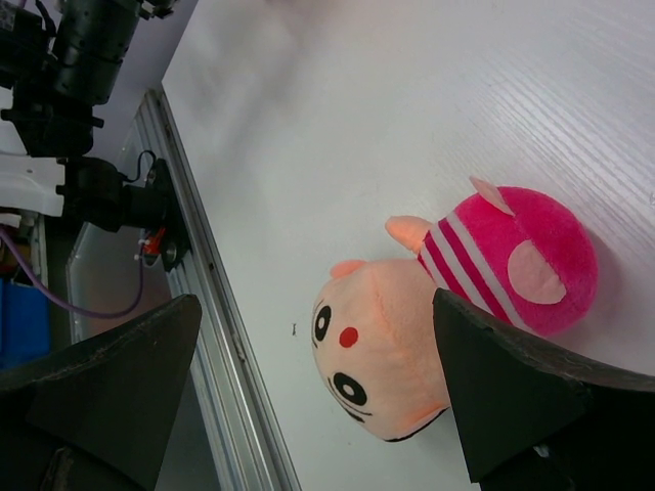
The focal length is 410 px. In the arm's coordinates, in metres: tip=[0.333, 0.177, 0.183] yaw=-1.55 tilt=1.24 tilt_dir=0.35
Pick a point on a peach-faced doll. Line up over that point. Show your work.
Peach-faced doll: at (384, 349)
Spot straight below the gripper: (491, 318)
Gap right in the image ≈ -0.022 m
Gap up in the image ≈ -0.018 m
Image right, in the arm's axes = (cos(yaw), sin(yaw)) = (cos(-1.55), sin(-1.55)) = (0.021, -1.000)
Image up, in the arm's axes = (-sin(yaw), cos(yaw)) = (1.000, 0.021)
Move = gap right × image right + gap up × image up = -0.022 × (0.021, -1.000) + (-0.018) × (1.000, 0.021) = (-0.018, 0.022) m
New position = tip + move = (0.333, 0.177) + (-0.018, 0.022) = (0.315, 0.199) m
Length of the move = √((-0.018)² + 0.022²) = 0.028 m
Lined up already (within 0.02 m)? 0.028 ≥ 0.02, so no
